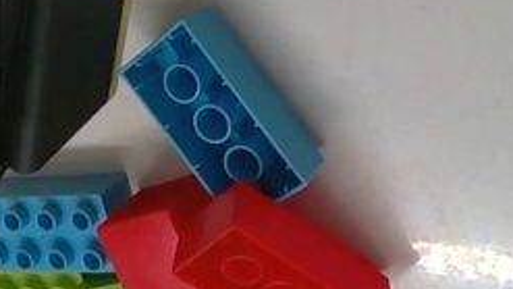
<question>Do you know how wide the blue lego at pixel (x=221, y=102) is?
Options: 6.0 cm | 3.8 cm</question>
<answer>3.8 cm</answer>
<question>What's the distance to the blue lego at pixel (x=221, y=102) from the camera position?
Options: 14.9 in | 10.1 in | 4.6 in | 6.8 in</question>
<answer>10.1 in</answer>
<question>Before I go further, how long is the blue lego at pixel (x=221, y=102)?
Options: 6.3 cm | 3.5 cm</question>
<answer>6.3 cm</answer>
